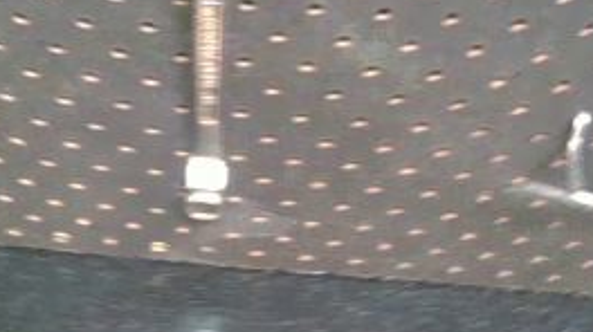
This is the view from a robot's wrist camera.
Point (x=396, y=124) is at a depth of 12.9 in.
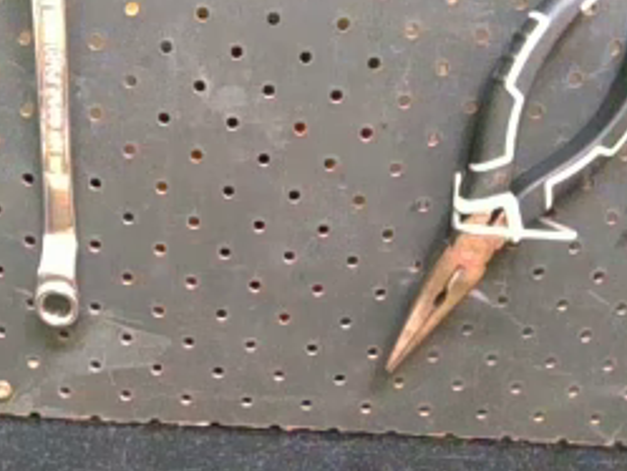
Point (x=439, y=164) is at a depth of 13.0 in.
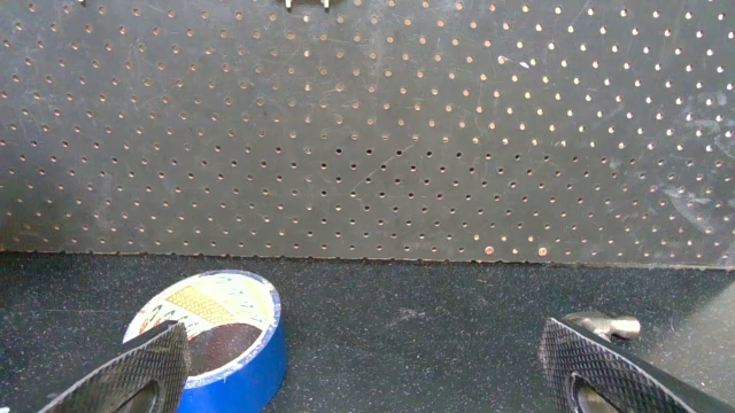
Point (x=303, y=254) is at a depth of 13.9 in.
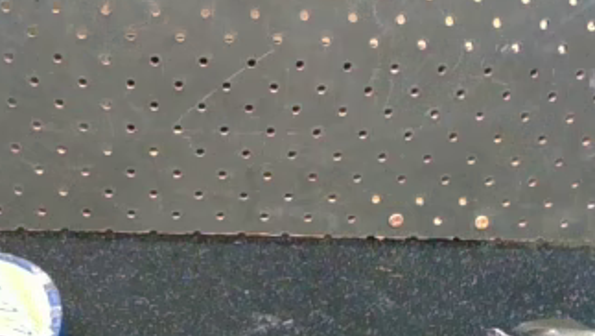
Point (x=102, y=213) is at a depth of 13.3 in.
